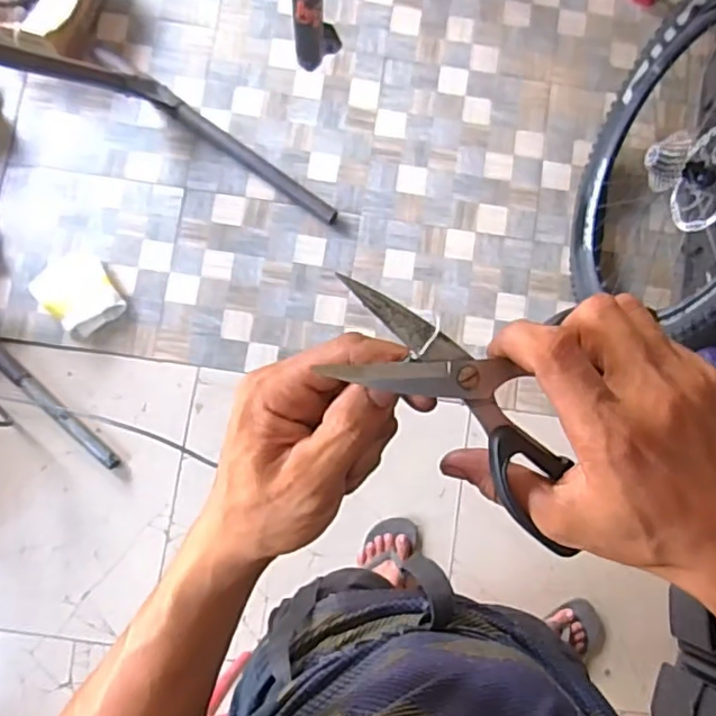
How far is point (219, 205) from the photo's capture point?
157.0cm

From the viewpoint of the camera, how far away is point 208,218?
1.56 meters

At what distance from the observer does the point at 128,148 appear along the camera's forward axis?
159.2cm

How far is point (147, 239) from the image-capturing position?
1.56 meters

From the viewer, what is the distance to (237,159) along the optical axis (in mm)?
1591

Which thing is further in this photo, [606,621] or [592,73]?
[592,73]

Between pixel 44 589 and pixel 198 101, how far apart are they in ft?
3.66

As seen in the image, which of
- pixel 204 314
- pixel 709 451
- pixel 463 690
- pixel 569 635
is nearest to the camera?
pixel 709 451

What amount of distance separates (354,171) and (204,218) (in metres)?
0.36

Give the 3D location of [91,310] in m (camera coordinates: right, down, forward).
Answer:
(-0.564, -0.094, 1.503)

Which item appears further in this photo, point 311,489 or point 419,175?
point 419,175

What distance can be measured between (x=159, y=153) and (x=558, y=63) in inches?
37.60

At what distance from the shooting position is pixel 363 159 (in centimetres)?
158.1

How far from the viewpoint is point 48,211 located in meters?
1.57

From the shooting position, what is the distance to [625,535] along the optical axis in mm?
276

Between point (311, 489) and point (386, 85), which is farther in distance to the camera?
point (386, 85)

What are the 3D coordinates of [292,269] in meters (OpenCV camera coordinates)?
(-0.137, -0.191, 1.519)

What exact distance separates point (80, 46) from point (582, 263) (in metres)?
1.21

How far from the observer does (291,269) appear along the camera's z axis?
4.983 ft

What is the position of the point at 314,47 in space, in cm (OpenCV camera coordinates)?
(-6.3, -48.8, 112.0)

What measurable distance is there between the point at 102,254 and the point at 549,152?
1038mm

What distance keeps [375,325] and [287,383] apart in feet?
3.87

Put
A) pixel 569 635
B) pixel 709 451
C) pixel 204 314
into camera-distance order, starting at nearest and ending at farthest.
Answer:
pixel 709 451
pixel 569 635
pixel 204 314
